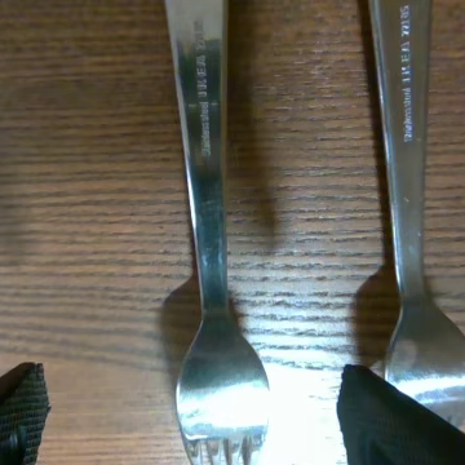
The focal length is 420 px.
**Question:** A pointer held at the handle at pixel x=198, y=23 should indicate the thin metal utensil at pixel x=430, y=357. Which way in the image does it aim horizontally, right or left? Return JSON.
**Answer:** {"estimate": "right"}

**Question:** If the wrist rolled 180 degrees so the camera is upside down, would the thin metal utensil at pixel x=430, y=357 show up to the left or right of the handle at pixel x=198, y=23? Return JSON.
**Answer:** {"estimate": "left"}

